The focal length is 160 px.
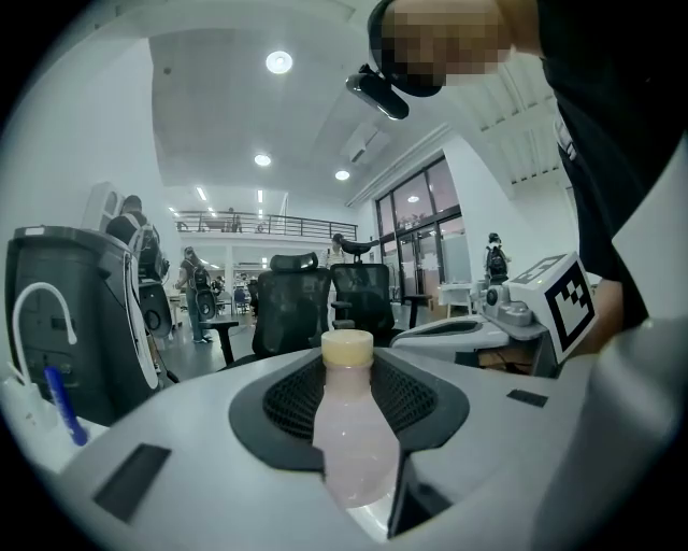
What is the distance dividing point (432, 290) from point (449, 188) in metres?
3.01

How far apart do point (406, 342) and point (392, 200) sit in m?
6.54

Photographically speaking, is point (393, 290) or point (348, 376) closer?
point (348, 376)

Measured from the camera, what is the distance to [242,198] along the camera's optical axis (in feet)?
19.08

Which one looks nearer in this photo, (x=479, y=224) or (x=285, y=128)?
(x=479, y=224)

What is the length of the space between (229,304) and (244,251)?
1.80 meters

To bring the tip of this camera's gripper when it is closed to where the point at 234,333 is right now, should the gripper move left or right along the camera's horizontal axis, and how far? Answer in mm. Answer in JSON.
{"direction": "left", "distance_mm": 2028}

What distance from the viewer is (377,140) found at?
411.1 cm

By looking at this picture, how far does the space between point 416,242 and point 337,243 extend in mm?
3580

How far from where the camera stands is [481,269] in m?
3.08

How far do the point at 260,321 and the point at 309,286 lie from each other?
385 millimetres

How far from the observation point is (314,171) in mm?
5537

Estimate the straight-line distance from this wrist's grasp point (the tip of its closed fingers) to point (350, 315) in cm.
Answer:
116.6

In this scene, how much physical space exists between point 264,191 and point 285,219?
163.9 cm

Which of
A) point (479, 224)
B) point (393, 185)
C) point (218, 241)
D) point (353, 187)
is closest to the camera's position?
point (479, 224)

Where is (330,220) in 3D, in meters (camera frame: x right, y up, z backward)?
(-0.678, 2.281, -6.698)

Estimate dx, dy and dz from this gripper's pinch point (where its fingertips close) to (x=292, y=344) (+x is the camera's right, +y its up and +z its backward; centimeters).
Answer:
(-33.7, -38.3, -81.7)

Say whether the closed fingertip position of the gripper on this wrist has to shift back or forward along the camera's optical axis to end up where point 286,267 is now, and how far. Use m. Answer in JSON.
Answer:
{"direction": "forward", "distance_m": 1.041}

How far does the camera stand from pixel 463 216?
3.35 m

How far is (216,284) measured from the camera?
4.78 metres

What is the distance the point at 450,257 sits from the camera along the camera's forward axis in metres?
4.09

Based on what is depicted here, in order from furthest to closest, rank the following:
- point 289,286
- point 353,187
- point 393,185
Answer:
point 353,187 > point 393,185 > point 289,286

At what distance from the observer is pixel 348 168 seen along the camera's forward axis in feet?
18.12

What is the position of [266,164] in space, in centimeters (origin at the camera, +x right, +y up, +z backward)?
(-251.7, 343.5, -423.3)

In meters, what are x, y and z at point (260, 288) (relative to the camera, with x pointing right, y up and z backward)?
(-0.585, -0.104, -1.034)

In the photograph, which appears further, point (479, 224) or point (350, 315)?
point (479, 224)

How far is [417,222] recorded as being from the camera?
489.6 centimetres
